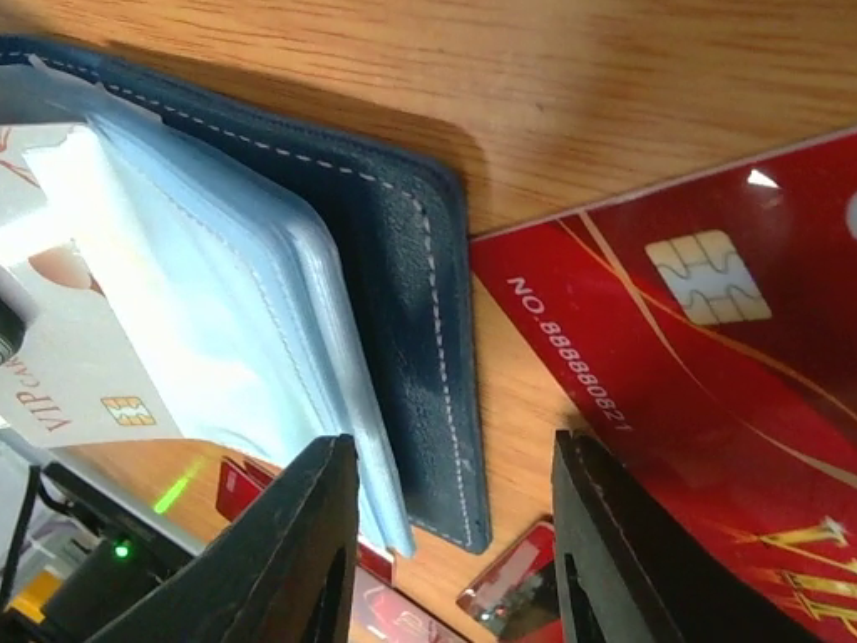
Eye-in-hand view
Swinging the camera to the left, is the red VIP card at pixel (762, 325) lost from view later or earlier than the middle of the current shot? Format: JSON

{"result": "earlier"}

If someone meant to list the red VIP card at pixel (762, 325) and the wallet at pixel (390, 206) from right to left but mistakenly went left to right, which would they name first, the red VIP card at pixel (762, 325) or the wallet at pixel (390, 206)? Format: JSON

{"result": "the wallet"}

